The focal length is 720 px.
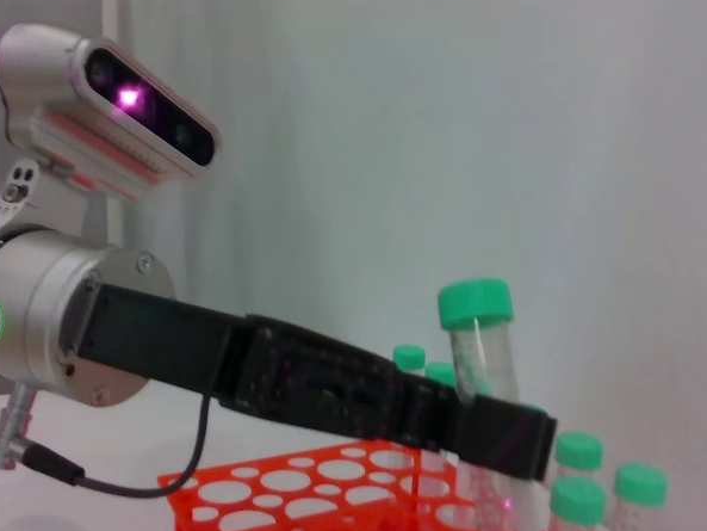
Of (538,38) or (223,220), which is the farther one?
(223,220)

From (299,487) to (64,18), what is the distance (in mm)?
1123

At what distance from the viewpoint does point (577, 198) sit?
52.8cm

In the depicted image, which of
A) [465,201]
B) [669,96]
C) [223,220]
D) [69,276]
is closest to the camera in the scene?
[69,276]

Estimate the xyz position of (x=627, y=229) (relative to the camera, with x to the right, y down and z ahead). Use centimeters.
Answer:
(18.6, -2.4, 49.4)

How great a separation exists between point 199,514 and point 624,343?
0.302 metres

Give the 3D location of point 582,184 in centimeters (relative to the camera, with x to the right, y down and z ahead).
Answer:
(16.5, -5.9, 52.4)

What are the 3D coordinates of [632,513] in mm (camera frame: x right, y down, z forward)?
(123, 109, 320)

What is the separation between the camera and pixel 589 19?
20.20 inches

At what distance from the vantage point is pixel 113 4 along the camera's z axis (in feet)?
4.189

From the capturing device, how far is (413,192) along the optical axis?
0.694 meters

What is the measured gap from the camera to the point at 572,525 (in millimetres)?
298

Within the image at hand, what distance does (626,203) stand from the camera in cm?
49.3

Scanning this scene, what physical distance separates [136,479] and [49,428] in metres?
0.121

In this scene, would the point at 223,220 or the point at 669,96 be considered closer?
the point at 669,96

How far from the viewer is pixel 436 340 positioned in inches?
26.64

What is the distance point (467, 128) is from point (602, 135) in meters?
0.141

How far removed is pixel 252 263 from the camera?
1005 millimetres

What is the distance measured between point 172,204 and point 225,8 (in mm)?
376

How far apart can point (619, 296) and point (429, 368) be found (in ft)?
0.501

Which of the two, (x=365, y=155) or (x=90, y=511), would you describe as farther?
(x=365, y=155)

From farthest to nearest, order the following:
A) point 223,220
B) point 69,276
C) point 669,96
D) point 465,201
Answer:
1. point 223,220
2. point 465,201
3. point 669,96
4. point 69,276

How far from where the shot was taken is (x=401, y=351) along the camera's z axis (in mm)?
470
